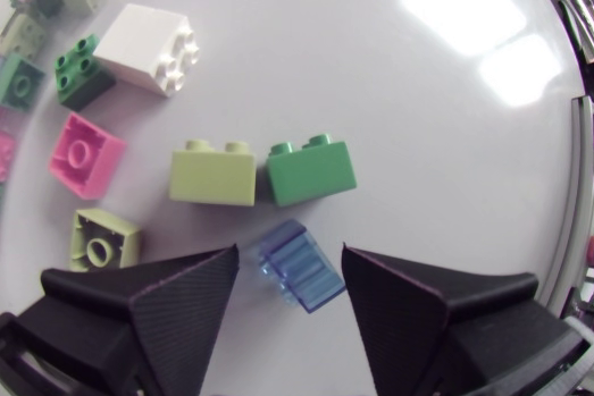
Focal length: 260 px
Would shoving the pale green single-stud brick seen at 107,237 rightward bring it closer to the middle of the picture?
a) no
b) yes
b)
Does nudging the light green brick seen at 212,174 toward the left edge of the picture mean closing in on the pale green single-stud brick seen at 107,237 sideways?
a) no
b) yes
b)
If this photo were flipped upside down, would the pale green single-stud brick seen at 107,237 appear above the light green brick seen at 212,174?
a) yes
b) no
a)
If rows were numbered upward starting from the bottom edge, which of the pale green single-stud brick seen at 107,237 or the light green brick seen at 212,174 would be in a lower-numbered row?
a) the pale green single-stud brick
b) the light green brick
a)
